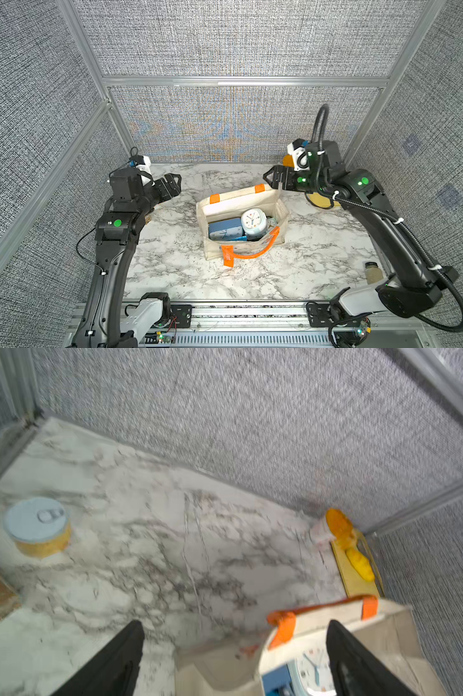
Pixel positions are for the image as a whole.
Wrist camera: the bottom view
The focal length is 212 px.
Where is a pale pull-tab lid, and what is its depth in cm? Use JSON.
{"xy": [35, 527], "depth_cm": 31.9}
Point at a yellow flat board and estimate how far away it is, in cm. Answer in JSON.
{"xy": [343, 566], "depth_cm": 73.3}
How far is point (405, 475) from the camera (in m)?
0.67
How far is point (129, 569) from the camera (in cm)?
40.9
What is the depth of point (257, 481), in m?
0.68
